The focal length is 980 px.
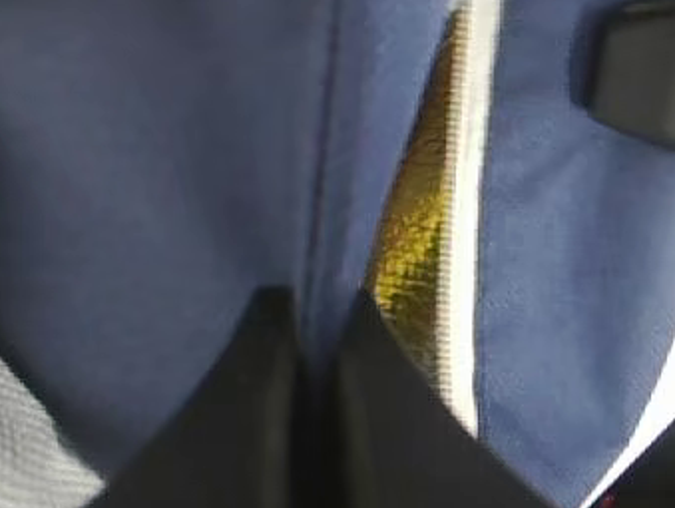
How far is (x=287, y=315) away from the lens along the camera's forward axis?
112 millimetres

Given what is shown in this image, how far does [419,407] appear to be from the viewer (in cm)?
9.3

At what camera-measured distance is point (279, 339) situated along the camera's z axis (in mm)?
106

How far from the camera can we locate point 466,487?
3.15 inches

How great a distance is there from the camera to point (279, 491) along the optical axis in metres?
0.079

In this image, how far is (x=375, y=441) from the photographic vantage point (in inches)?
3.42
